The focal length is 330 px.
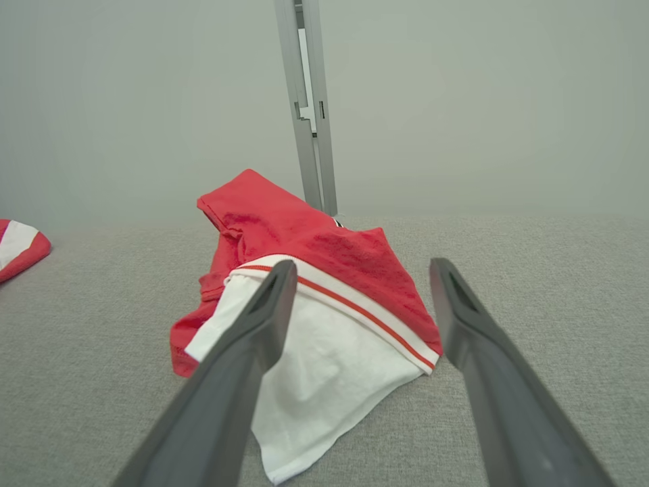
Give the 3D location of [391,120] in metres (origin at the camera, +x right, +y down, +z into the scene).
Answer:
(0.141, -0.258, 0.694)

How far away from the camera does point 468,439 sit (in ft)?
0.635

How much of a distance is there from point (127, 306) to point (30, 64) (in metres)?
0.804

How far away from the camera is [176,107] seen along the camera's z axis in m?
0.768

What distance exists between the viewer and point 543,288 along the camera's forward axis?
11.69 inches

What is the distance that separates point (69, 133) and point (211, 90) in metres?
0.401

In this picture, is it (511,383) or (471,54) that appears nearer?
(511,383)

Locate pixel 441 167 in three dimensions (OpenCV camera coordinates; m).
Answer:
(0.259, -0.167, 0.719)

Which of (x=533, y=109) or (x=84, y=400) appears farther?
(x=533, y=109)

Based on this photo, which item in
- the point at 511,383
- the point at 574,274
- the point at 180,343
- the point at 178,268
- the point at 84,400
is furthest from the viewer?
the point at 178,268

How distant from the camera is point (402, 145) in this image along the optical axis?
28.05 inches

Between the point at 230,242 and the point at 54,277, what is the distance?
30.7cm

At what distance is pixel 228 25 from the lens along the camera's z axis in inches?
26.32

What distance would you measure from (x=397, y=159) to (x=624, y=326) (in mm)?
550

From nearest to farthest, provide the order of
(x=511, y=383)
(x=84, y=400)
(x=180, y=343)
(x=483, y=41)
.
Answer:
(x=511, y=383) → (x=180, y=343) → (x=84, y=400) → (x=483, y=41)

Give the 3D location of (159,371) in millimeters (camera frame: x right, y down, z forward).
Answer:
(-126, 99, 267)

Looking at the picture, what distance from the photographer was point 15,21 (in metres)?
0.741

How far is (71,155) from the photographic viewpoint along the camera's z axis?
877 millimetres

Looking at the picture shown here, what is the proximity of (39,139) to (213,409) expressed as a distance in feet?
3.628

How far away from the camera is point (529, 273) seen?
32.0 centimetres

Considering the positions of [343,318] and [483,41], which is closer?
[343,318]

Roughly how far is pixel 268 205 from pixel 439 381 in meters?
0.179

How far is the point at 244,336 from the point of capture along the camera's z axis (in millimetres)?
81
